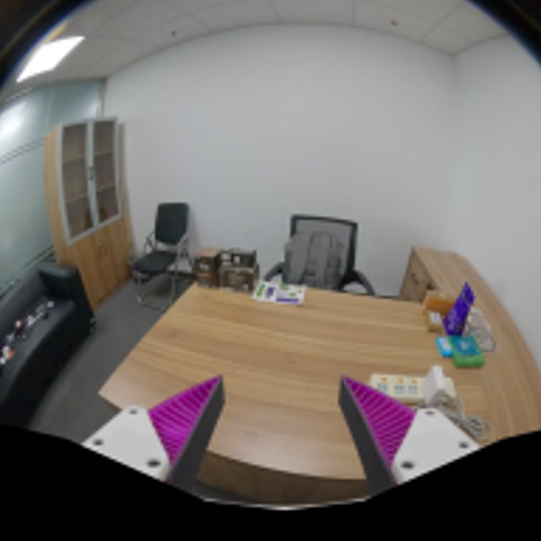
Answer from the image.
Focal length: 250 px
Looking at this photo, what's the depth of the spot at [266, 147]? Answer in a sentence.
The spot at [266, 147] appears at a camera distance of 1.75 m.

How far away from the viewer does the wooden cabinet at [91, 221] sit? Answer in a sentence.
In this image, the depth of the wooden cabinet at [91, 221] is roughly 1.76 m.

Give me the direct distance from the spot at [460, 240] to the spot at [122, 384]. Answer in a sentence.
The distance from the spot at [460, 240] to the spot at [122, 384] is 2.15 m.

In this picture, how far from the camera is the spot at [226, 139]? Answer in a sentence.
The photo places the spot at [226, 139] at a depth of 1.77 m.

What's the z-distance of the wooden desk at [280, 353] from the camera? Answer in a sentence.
The depth of the wooden desk at [280, 353] is 0.69 m.

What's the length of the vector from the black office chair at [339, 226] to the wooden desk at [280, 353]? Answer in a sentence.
From the black office chair at [339, 226] to the wooden desk at [280, 353] it is 0.99 m.

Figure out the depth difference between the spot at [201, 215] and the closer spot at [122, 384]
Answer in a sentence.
With the spot at [122, 384] set to zero depth, the spot at [201, 215] sits at 1.57 m.

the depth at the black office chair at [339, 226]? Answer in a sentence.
The photo places the black office chair at [339, 226] at a depth of 1.44 m.

